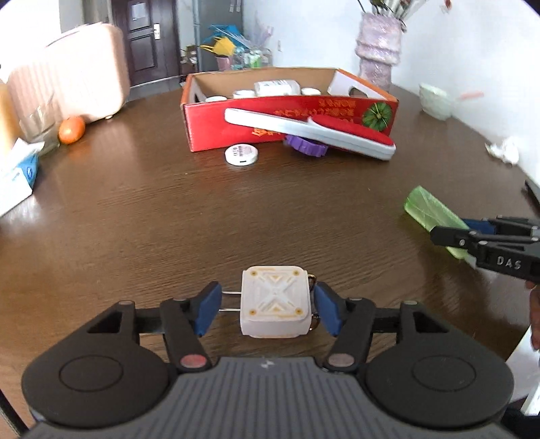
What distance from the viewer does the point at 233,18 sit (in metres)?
2.139

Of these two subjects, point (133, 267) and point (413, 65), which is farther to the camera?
point (413, 65)

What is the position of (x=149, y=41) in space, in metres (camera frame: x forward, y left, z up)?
(3.111, 2.063, 3.185)

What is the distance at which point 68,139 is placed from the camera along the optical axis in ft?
1.210

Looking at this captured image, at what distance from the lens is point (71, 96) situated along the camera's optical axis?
0.369 m

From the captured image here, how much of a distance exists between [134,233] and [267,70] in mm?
423

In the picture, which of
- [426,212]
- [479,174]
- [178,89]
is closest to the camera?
[426,212]

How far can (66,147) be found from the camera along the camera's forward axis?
377 mm

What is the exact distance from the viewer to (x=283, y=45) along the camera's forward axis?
1.523 m

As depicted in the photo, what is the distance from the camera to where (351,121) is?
340mm

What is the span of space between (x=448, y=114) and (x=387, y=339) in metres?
0.629

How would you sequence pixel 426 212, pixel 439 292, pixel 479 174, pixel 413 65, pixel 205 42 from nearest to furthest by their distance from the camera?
pixel 439 292 → pixel 426 212 → pixel 479 174 → pixel 413 65 → pixel 205 42

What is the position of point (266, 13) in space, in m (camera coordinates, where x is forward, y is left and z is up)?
(1.610, 0.025, 1.840)

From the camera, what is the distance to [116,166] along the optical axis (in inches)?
12.17

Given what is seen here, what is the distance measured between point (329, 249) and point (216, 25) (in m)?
2.972

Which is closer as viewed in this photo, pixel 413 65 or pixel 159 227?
pixel 159 227

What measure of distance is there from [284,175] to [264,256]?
0.384 feet

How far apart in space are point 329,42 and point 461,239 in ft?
4.343

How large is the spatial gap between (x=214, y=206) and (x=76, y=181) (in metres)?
0.238

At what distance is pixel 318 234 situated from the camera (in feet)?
0.733

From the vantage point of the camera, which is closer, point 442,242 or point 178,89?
point 442,242

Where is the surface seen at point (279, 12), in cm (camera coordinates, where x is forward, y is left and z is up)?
(140.2, -8.1, 162.2)

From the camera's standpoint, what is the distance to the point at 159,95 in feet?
1.804
